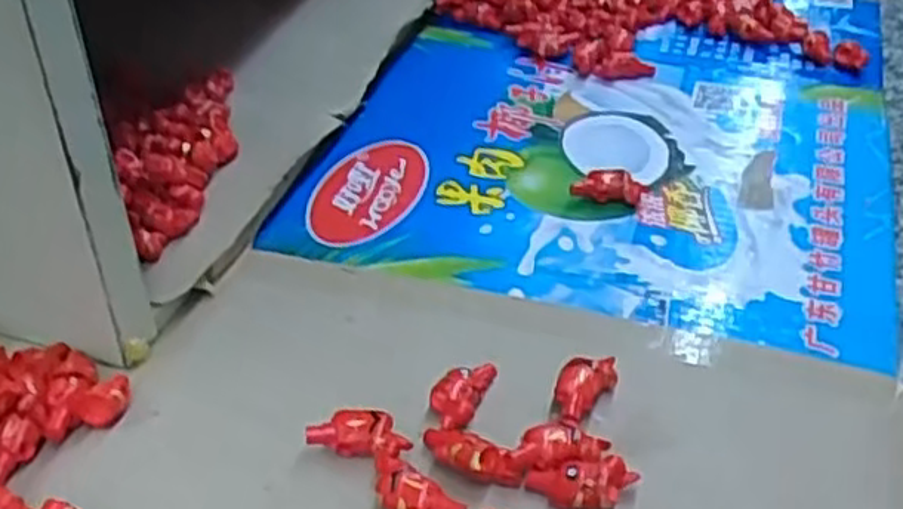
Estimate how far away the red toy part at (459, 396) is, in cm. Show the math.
Endpoints: (488, 362), (451, 429)
Real span ≈ 3.0 cm
Span in the image = √((488 − 451)² + (429 − 362)²) = 77 px
Focal length ≈ 960 px
Depth = focal length × real span / span in the image = 960 × 3.0 / 77 = 37.4 cm
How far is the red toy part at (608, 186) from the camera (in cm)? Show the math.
Endpoints: (573, 183), (646, 192)
Real span ≈ 3.7 cm
Span in the image = √((646 − 573)² + (192 − 183)²) = 74 px
Depth = focal length × real span / span in the image = 960 × 3.7 / 74 = 48.0 cm
